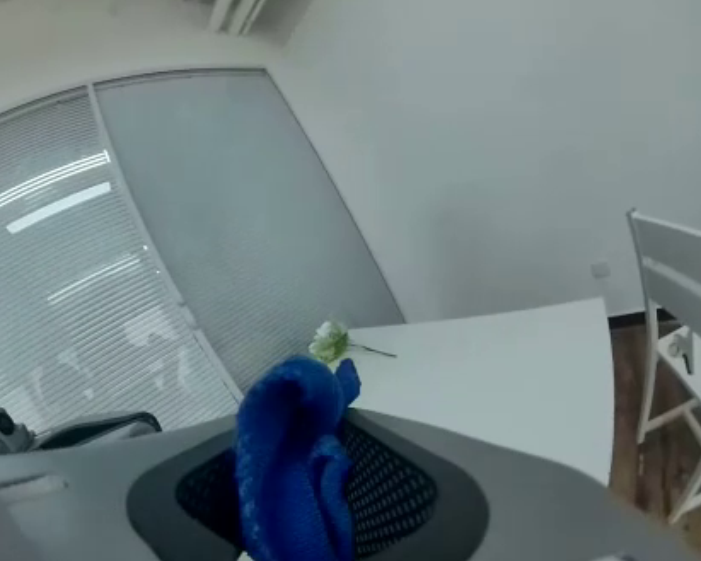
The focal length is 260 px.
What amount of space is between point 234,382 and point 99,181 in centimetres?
98.7

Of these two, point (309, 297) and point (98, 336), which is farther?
point (309, 297)

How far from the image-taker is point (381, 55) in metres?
1.099

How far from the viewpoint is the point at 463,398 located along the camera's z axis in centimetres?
39.2

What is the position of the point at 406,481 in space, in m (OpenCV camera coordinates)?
(0.019, 0.064, 0.069)

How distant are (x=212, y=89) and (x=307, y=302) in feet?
4.258

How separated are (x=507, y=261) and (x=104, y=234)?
1.746 meters

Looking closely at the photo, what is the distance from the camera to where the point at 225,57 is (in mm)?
1188

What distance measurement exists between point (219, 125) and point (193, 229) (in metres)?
0.612

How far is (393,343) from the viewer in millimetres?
697

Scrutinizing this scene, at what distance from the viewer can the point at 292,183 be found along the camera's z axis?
51.56 inches

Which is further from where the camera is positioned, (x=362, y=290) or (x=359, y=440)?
(x=362, y=290)

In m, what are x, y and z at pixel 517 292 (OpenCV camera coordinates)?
(0.847, 0.057, 1.208)

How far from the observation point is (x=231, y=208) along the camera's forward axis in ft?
3.501

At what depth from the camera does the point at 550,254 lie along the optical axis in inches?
42.02

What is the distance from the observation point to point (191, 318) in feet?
2.837

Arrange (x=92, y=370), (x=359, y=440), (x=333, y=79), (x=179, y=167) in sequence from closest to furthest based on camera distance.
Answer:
(x=359, y=440), (x=92, y=370), (x=179, y=167), (x=333, y=79)

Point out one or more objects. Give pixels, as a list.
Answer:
- blue cloth (295, 488)
- white chair (696, 348)
